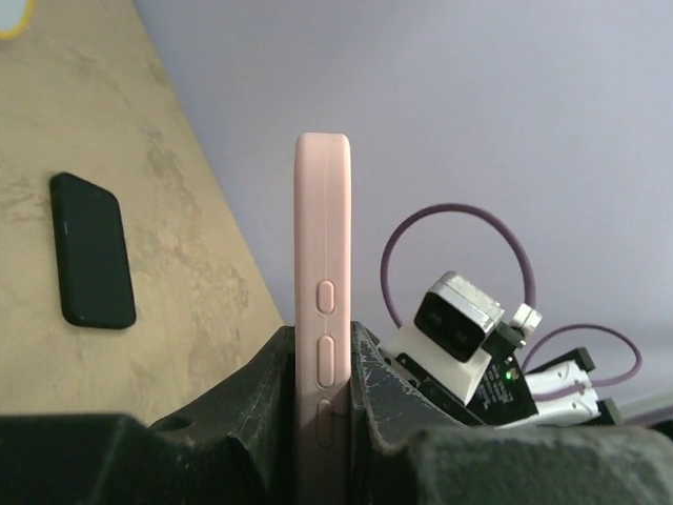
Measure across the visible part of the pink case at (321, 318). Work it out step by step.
Real span ≈ 1.1 cm
Edge pixels: (296, 318), (349, 318)
Span in pixels = 349 − 296 = 53 px
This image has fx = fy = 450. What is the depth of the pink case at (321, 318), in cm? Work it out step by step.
Depth = focal length × real span / span in pixels = 450 × 1.1 / 53 = 9.3 cm
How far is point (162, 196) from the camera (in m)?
0.59
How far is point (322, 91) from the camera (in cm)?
75.0
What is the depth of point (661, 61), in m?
0.68
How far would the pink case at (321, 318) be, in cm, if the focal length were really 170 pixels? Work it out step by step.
Depth = focal length × real span / span in pixels = 170 × 1.1 / 53 = 3.5 cm
